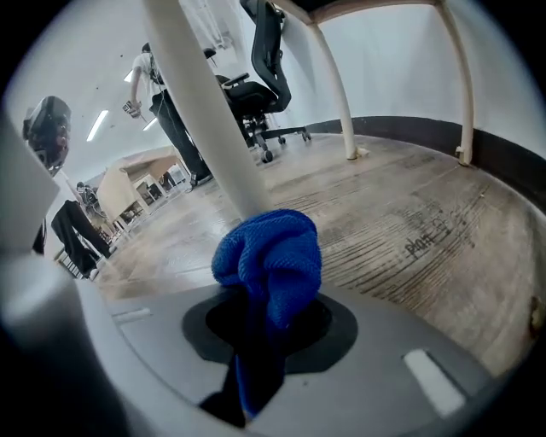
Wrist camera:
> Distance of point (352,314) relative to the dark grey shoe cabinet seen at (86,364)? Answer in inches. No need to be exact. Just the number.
not visible
